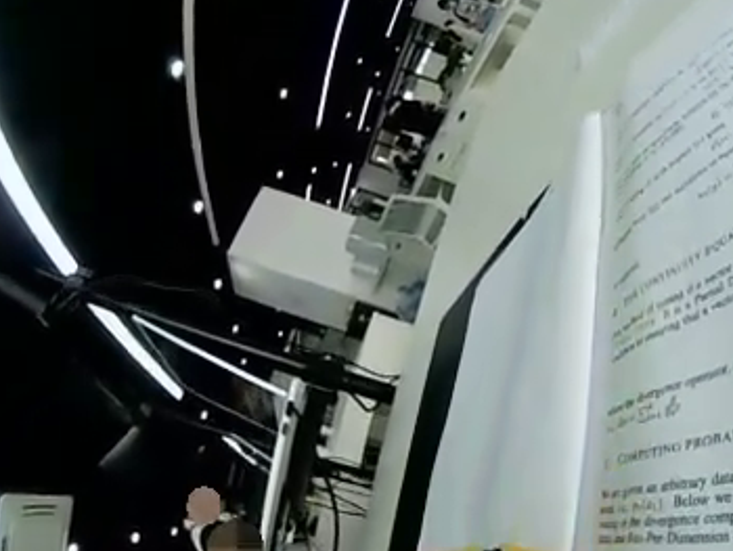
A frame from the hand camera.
### Which is at a greater distance from the camera, pixel (587, 89) or pixel (694, 118)? Tell me briefly.
Pixel (587, 89) is deeper.

### What's the distance to pixel (633, 183) from the camera position? [inches] Tell me briefly.
It's about 5.0 inches away.

### the camera and pixel (708, 468) less than 3.6 inches apart? Answer yes or no.
yes

### Which of pixel (698, 378) and pixel (566, 145) is the camera farther from? Tell me briefly.
Pixel (566, 145) is the more distant one.

